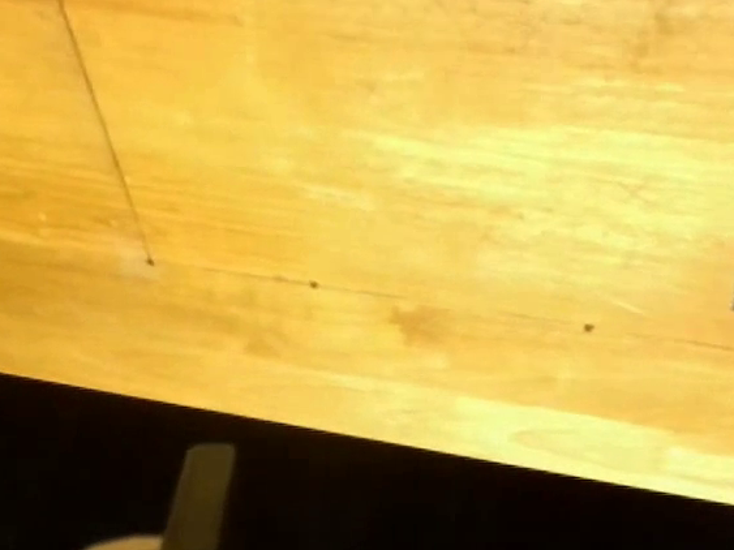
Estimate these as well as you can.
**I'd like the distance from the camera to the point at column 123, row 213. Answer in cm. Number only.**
46.6

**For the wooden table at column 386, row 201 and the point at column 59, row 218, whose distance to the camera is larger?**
point at column 59, row 218

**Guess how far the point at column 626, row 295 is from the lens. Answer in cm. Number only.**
43.9

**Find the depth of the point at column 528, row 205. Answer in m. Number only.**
0.402

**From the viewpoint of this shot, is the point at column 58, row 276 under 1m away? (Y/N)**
Y

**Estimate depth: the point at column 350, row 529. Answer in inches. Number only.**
32.6

